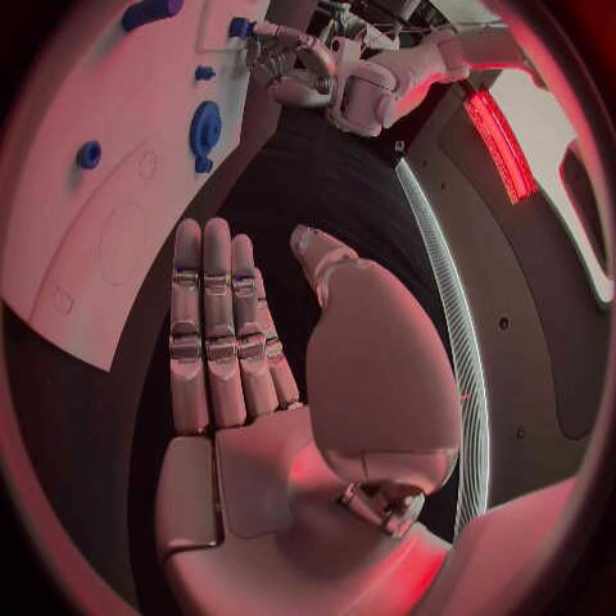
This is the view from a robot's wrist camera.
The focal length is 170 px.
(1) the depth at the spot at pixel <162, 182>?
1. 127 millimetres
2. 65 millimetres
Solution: 1. 127 millimetres
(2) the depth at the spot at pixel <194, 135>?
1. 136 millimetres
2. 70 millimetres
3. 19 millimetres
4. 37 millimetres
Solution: 1. 136 millimetres
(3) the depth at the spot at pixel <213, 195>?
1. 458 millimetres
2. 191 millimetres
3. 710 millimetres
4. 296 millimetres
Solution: 4. 296 millimetres
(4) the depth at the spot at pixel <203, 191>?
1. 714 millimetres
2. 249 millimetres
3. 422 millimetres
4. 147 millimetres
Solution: 2. 249 millimetres
